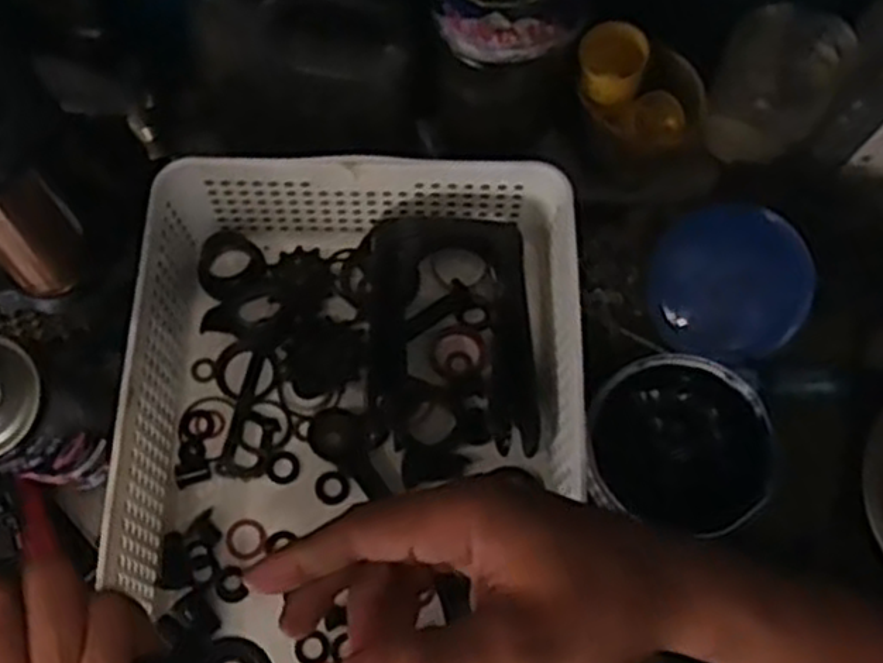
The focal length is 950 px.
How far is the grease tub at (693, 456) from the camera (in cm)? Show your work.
Endpoints: (588, 445), (774, 445)
Physical size: about 10.7 cm
Size in pixels = 774 - 588 = 186 px
Distance = focal length * physical size / size in pixels = 950 * 10.7 / 186 = 54.7 cm
